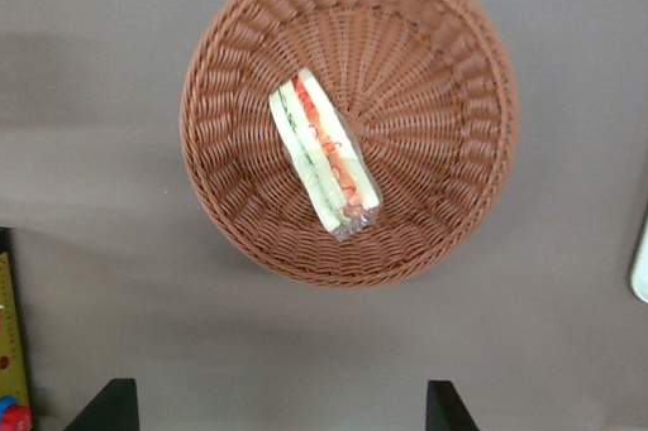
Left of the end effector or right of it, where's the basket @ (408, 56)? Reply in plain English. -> To grasp the basket @ (408, 56), the jaws have to slide right.
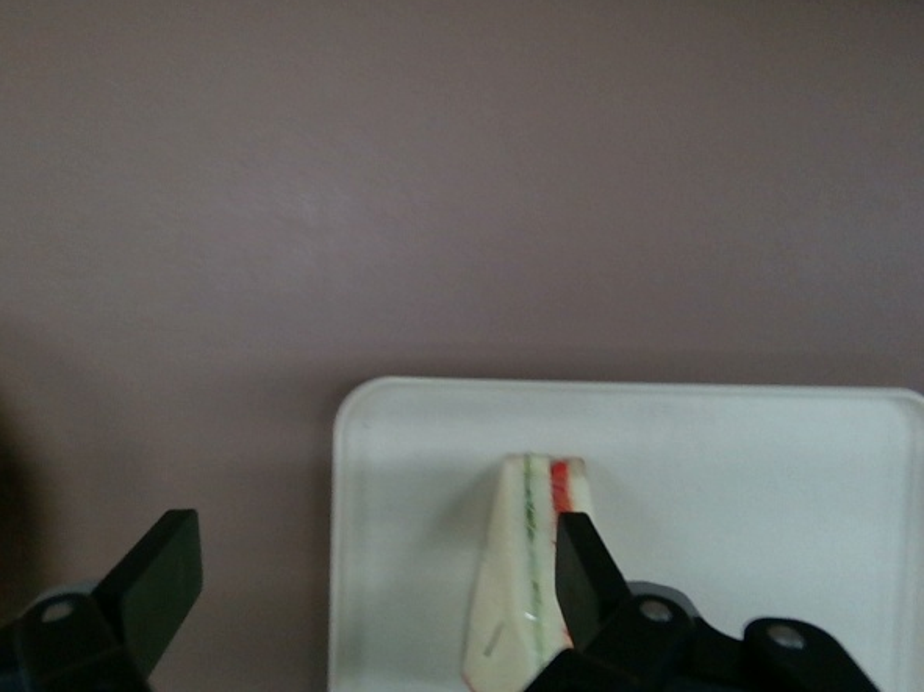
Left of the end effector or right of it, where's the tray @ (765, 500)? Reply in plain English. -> To grasp the tray @ (765, 500), the jaws have to slide right.
